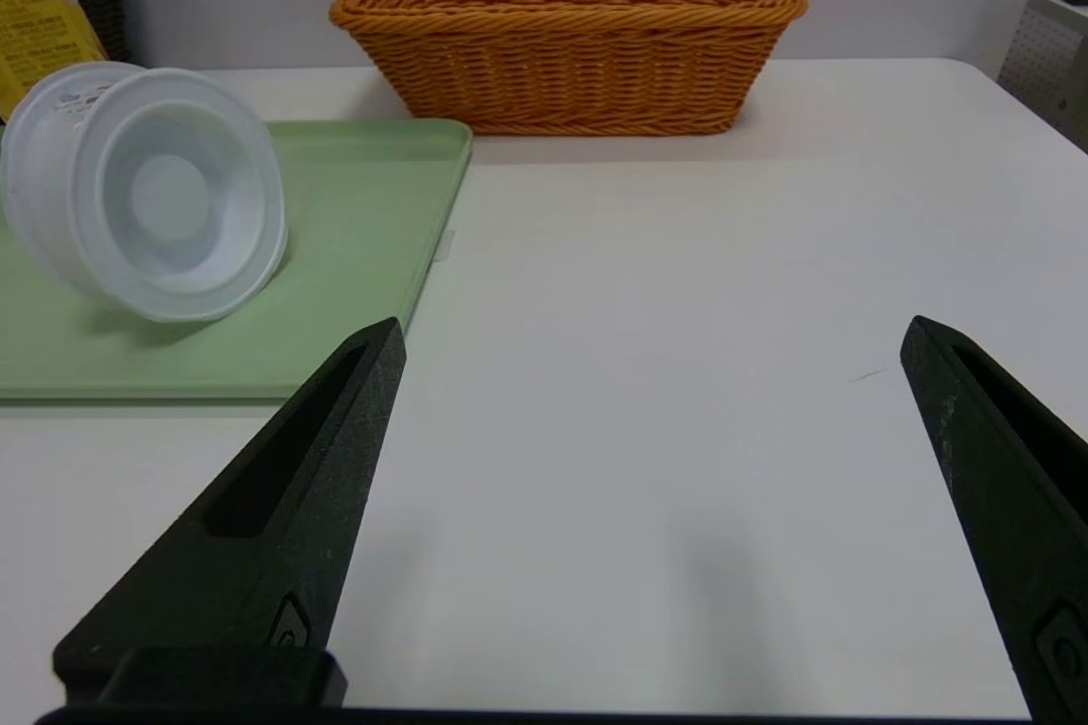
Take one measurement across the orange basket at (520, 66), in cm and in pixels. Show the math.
Actual size: about 24.3 cm
Edge pixels: (378, 67), (762, 67)
Size in the image = 762 - 378 = 384 px
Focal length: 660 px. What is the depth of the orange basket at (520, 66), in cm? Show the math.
Depth = focal length * actual size / size in the image = 660 * 24.3 / 384 = 41.8 cm
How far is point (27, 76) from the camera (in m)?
0.330
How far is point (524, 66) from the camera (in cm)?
40.9
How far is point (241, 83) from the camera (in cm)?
54.9
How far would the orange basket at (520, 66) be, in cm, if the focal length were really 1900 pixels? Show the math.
Depth = focal length * actual size / size in the image = 1900 * 24.3 / 384 = 120.2 cm
